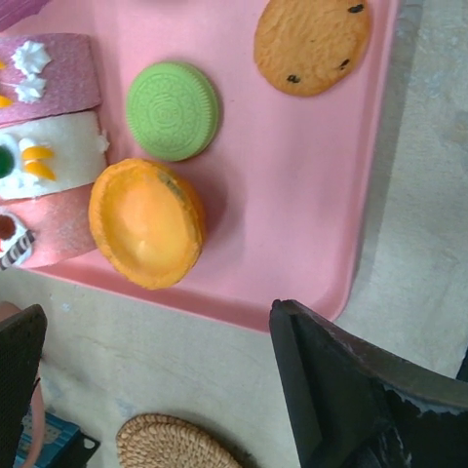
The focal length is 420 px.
Q: If every pixel's y were replaced by height minus y, which side would the orange tart land on, left or right?
A: left
Q: Plotting raw top-origin pixel (x, y) centers on a standard y-up chart, which point sits nearer the chart's bottom, the orange tart or the green round?
A: the green round
